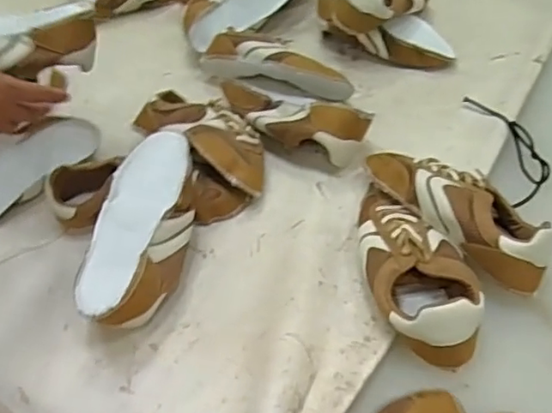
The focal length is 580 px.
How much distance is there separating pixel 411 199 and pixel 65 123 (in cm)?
47.8

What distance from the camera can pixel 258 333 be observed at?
0.625 m

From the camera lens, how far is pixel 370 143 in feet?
2.552

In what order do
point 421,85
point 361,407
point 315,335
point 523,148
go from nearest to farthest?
point 361,407
point 315,335
point 523,148
point 421,85

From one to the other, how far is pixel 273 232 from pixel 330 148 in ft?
0.425

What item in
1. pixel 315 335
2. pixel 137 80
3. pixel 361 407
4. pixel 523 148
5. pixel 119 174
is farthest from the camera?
pixel 137 80

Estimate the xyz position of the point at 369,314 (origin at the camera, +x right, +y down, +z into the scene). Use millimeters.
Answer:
(101, 115, 630)

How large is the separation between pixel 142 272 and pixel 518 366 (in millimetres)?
385

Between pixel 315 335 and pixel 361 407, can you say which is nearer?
pixel 361 407

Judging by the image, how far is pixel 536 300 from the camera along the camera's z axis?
0.600 meters

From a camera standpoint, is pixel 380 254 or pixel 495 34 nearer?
pixel 380 254

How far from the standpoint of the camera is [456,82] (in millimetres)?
860

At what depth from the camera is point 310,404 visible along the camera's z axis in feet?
1.867

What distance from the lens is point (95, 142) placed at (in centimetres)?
81.0

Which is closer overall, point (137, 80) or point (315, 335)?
point (315, 335)

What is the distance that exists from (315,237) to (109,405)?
0.287 metres

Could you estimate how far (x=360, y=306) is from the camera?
638mm

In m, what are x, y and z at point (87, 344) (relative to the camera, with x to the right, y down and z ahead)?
(-0.201, 0.147, 0.635)

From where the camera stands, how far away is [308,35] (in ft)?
3.264

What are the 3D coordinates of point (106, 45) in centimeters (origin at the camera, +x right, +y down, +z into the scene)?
(-29.8, -28.4, 102.7)

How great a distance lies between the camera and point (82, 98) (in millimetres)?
928

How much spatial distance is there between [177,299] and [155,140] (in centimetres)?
19.5

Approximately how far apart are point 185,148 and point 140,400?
289 mm
